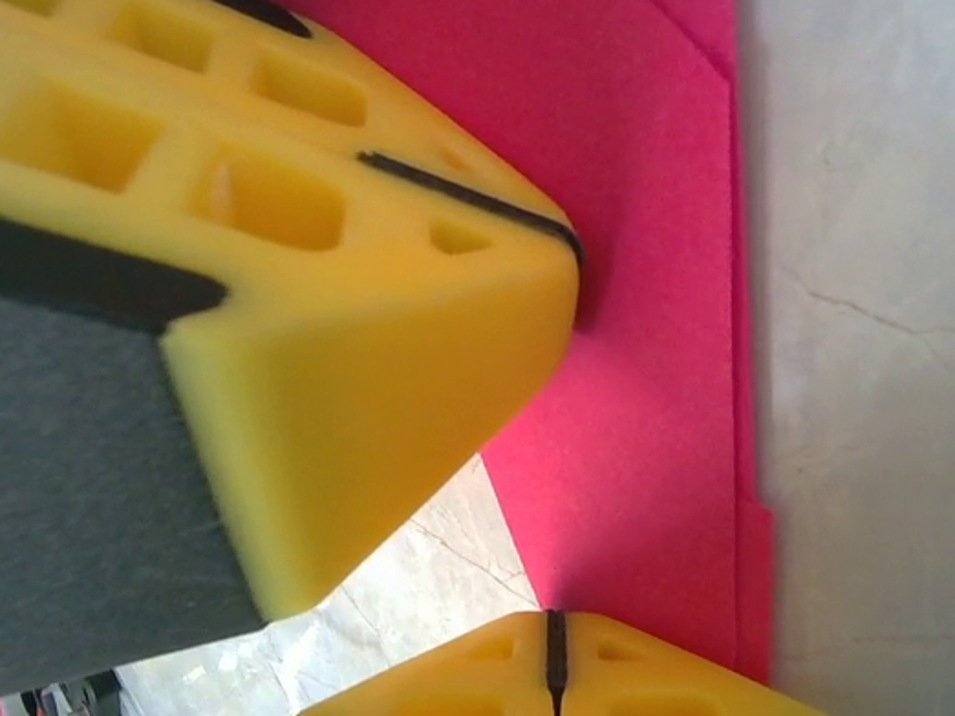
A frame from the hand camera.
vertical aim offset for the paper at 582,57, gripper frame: 7.0 centimeters up
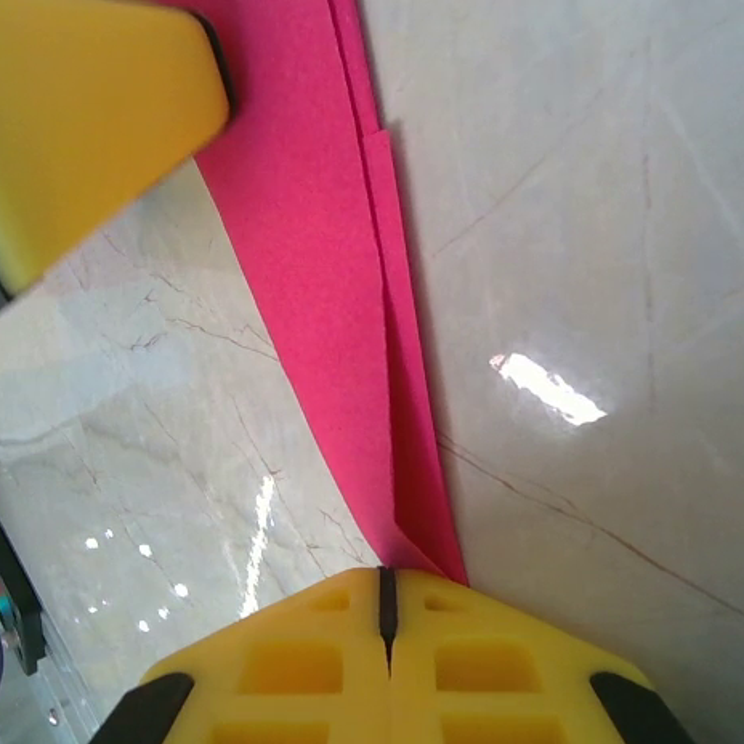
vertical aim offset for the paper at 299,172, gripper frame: 5.9 centimeters up
